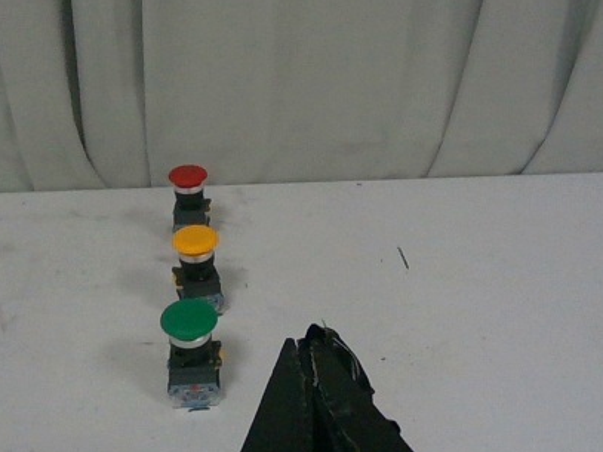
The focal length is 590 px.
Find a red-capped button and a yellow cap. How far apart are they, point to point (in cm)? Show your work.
Red-capped button: pixel (187, 177), depth ≈ 57.6 cm
Yellow cap: pixel (193, 240), depth ≈ 47.3 cm
Offset across the image ≈ 5.9 cm
Depth offset = 57.6 - 47.3 = 10.3 cm
Distance = sqrt(offset across the image^2 + depth offset^2) = sqrt(5.9^2 + 10.3^2) = 11.9 cm
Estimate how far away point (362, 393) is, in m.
0.082
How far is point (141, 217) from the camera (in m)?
0.657
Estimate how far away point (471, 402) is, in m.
0.426
